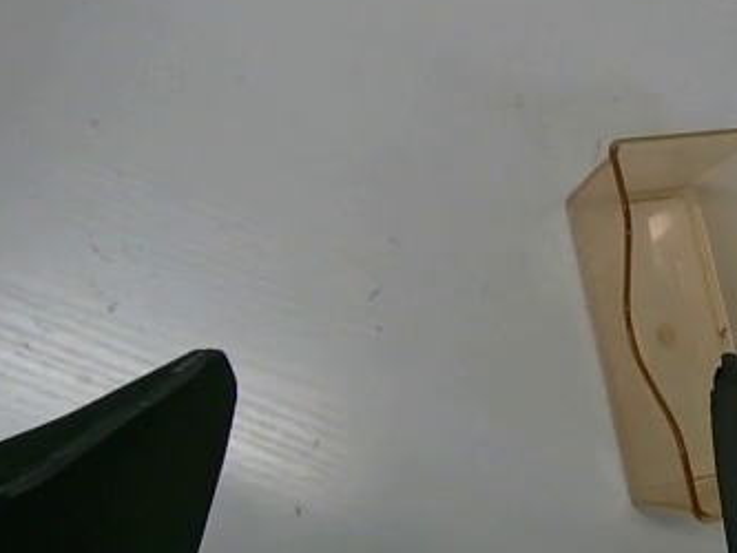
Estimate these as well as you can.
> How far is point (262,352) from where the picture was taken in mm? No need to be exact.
around 378 millimeters
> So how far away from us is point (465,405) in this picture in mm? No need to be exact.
around 385 millimeters
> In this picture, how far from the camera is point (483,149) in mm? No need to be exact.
around 415 millimeters
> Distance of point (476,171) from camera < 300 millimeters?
nope
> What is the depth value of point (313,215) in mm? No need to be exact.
around 396 millimeters
